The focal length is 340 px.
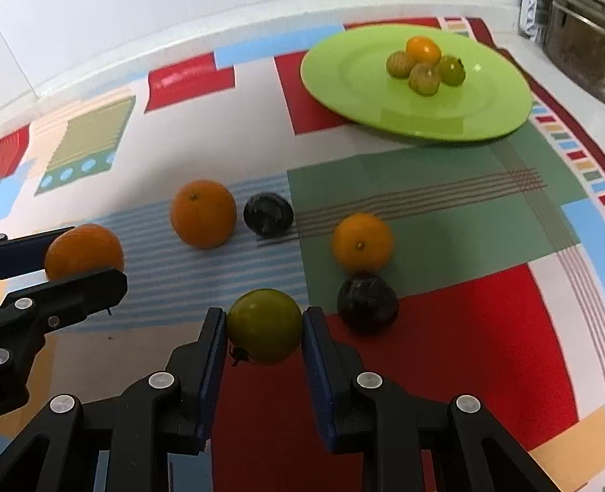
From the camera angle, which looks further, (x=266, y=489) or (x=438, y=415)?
(x=266, y=489)

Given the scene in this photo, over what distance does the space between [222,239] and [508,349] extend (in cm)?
17.2

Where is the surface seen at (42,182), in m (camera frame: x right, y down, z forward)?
(-0.277, -0.066, 0.275)

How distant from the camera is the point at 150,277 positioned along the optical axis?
194 mm

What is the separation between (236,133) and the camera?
26.4 cm

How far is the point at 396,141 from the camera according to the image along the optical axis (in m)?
0.23

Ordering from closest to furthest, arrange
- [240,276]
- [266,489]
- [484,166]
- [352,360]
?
[352,360], [266,489], [240,276], [484,166]

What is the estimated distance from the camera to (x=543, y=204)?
0.19 metres

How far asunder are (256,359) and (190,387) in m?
0.04

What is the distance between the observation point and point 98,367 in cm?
16.2

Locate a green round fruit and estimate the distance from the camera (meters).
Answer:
(264, 327), 0.107 meters

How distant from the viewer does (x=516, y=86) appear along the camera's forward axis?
9.40 inches

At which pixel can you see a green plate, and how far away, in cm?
(357, 82), 27.8 cm

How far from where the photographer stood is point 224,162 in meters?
0.24

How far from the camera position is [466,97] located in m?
0.25

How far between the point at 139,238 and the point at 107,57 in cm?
28.8

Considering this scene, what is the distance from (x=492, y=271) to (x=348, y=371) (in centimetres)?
12.9

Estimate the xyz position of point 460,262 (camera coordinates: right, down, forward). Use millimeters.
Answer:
(90, 10, 176)

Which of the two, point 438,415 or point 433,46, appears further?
point 433,46

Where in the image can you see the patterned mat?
[477, 342]
